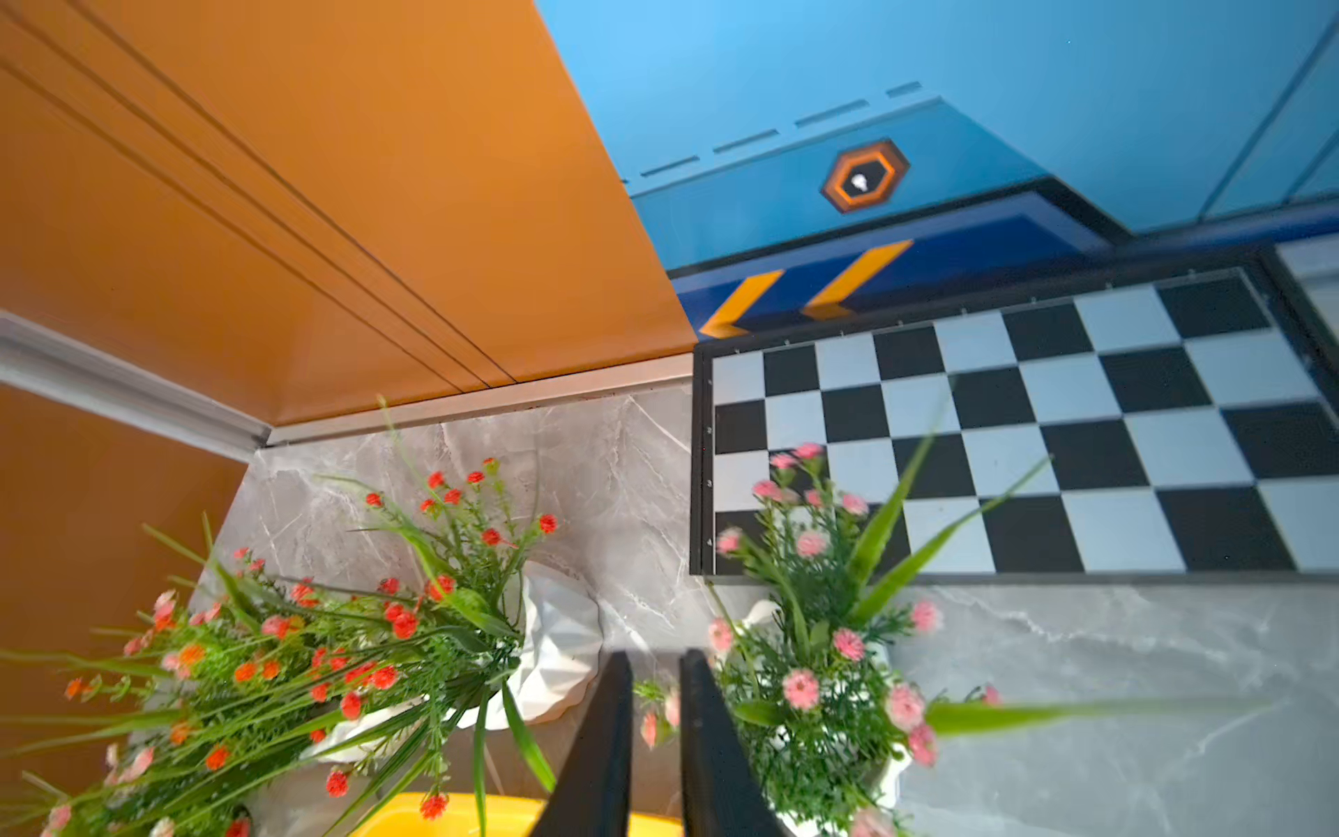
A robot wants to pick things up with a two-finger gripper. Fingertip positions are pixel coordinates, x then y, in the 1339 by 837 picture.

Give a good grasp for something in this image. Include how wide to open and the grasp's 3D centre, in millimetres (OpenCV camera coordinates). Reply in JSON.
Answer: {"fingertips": [[1020, 672], [1054, 757]], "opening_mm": 31, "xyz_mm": [178, 132, 218]}

